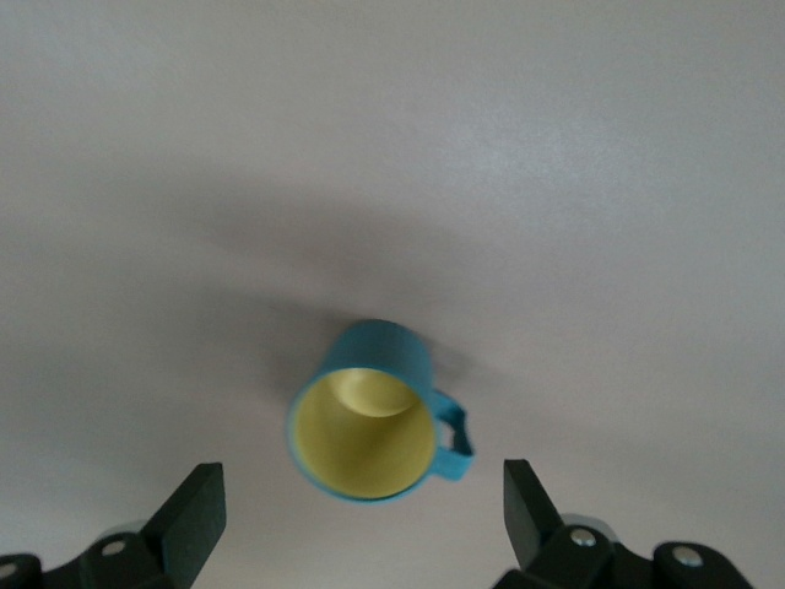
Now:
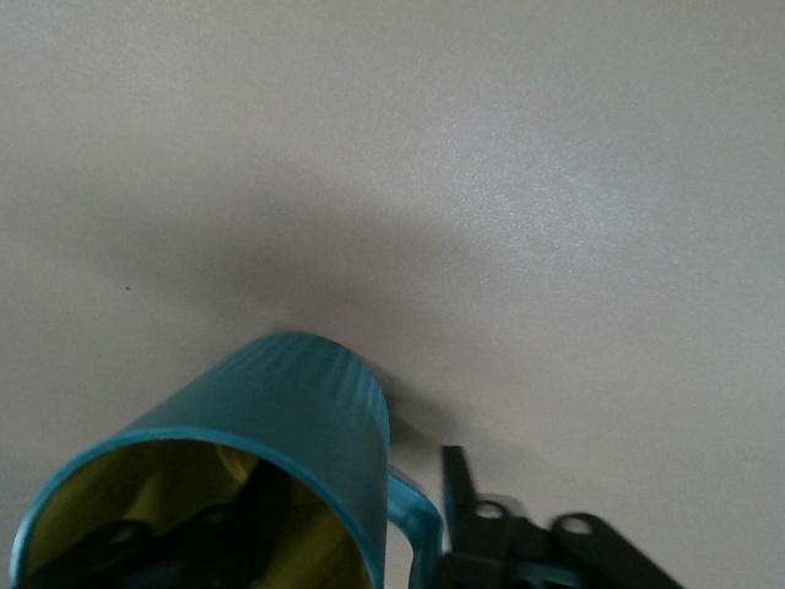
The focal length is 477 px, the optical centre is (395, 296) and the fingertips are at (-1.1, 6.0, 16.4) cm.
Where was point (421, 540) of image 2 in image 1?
[454, 424]
